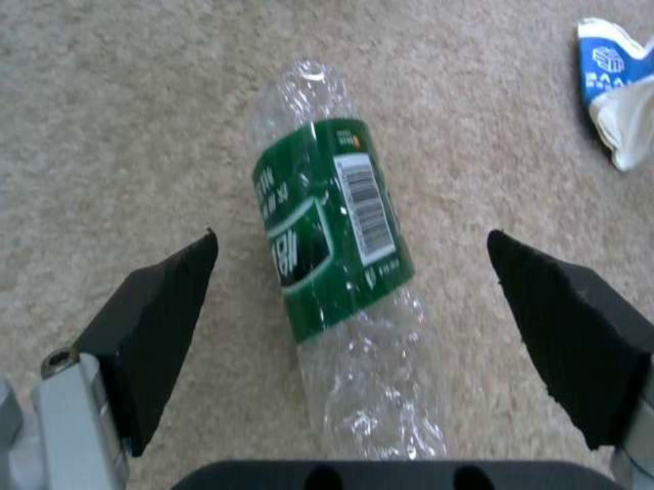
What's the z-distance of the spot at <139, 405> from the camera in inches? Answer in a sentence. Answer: The spot at <139, 405> has a depth from the camera of 2.9 in.
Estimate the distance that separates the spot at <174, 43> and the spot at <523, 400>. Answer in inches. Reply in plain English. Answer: Straight-line distance, the spot at <174, 43> to the spot at <523, 400>: 10.6 in.
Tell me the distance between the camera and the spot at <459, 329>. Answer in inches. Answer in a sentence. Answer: Judging by eye, the spot at <459, 329> is 8.2 in from the camera.
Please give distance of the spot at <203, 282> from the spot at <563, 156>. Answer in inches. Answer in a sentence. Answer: The segment joining the spot at <203, 282> and the spot at <563, 156> has a length of 12.8 in.
